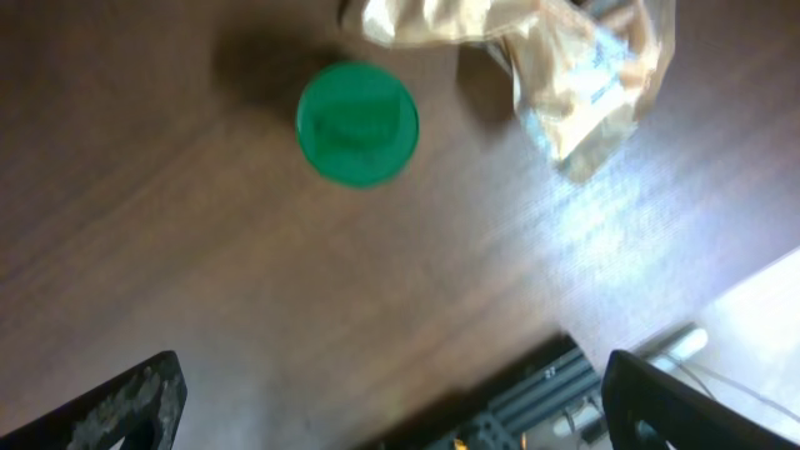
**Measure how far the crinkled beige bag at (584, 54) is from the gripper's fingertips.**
8.9 inches

